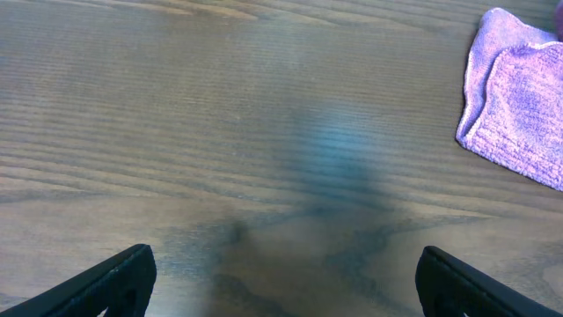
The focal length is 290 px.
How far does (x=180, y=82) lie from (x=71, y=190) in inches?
4.27

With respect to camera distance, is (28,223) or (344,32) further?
(344,32)

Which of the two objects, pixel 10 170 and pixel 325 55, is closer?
pixel 10 170

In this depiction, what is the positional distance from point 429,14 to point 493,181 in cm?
18.1

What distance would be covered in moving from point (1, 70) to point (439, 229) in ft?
1.140

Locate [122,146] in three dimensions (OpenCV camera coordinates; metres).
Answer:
(-0.113, -0.009, 0.200)

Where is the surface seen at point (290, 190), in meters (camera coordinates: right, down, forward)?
(0.005, 0.021, 0.191)

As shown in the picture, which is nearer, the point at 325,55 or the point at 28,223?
the point at 28,223

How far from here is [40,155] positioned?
7.62 inches

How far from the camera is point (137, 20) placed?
25.9 centimetres

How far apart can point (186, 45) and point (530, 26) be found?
0.323 metres

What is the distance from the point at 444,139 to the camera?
0.710ft

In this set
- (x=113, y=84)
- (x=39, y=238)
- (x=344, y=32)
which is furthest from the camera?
(x=344, y=32)

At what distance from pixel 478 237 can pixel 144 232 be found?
0.694 ft

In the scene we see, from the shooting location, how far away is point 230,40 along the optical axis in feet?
0.828

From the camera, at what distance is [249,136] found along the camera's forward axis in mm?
208

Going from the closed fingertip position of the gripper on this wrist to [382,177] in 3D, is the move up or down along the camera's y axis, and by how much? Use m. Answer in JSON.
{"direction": "up", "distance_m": 0.021}

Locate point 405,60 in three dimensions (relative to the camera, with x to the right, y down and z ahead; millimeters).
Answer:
(109, -88, 252)

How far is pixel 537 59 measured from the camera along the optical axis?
24.6 cm

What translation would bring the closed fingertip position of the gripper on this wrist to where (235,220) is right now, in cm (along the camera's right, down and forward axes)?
(-2.9, 0.5, 8.5)

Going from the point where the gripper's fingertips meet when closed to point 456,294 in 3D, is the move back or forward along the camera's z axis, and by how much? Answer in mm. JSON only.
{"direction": "back", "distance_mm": 21}

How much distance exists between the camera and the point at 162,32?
0.253 m

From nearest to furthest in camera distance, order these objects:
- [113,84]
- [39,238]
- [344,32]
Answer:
[39,238] < [113,84] < [344,32]

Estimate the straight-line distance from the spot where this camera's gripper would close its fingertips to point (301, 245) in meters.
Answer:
0.083

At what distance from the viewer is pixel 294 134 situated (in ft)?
0.694

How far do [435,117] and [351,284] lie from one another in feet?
0.480

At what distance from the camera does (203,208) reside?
0.183m
